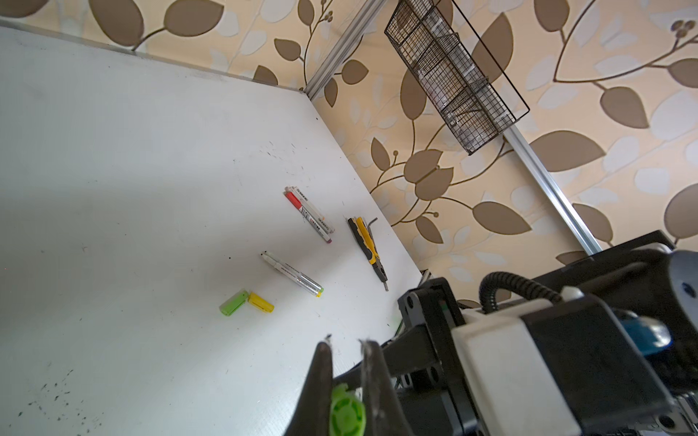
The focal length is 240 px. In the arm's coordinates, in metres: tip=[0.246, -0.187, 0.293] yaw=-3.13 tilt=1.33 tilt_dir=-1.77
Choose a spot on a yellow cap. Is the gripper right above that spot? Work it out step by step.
Yellow cap: at (260, 302)
Where the gripper would land: (159, 435)
Offset right in the picture ≈ 0.062 m
Offset up in the picture ≈ 0.148 m
Picture right, in the arm's axes = (cos(yaw), sin(yaw)) = (cos(-3.13), sin(-3.13)) = (-1.000, -0.012)
Picture up, in the arm's axes = (-sin(yaw), cos(yaw)) = (0.012, -1.000)
Move = offset right × picture right + offset up × picture up = 0.062 × (-1.000, -0.012) + 0.148 × (0.012, -1.000) = (-0.060, -0.149) m
Target = tip + move = (0.246, -0.187) + (-0.060, -0.149) = (0.186, -0.336) m
Length of the move = √((-0.060)² + (-0.149)²) = 0.161 m
Lined up (within 0.02 m)? 0.161 ≥ 0.02, so no
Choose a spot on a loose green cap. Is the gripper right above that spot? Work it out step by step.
Loose green cap: at (233, 302)
Where the gripper would land: (159, 435)
Offset right in the picture ≈ 0.025 m
Offset up in the picture ≈ 0.137 m
Picture right, in the arm's axes = (cos(yaw), sin(yaw)) = (cos(-3.13), sin(-3.13)) = (-1.000, -0.012)
Picture up, in the arm's axes = (-sin(yaw), cos(yaw)) = (0.012, -1.000)
Move = offset right × picture right + offset up × picture up = 0.025 × (-1.000, -0.012) + 0.137 × (0.012, -1.000) = (-0.023, -0.137) m
Target = tip + move = (0.246, -0.187) + (-0.023, -0.137) = (0.223, -0.324) m
Length of the move = √((-0.023)² + (-0.137)²) = 0.139 m
Lined up (within 0.02 m)? 0.139 ≥ 0.02, so no
